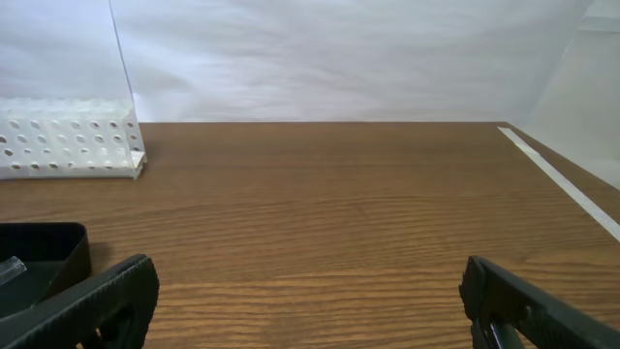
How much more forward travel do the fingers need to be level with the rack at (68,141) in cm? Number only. 29.8
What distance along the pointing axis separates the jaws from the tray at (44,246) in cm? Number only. 16.4
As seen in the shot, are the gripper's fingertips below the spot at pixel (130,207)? yes
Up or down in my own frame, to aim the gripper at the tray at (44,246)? down
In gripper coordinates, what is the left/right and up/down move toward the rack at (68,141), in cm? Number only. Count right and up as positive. [-31.4, -7.6]
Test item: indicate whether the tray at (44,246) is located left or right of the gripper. left
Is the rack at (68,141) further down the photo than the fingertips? no
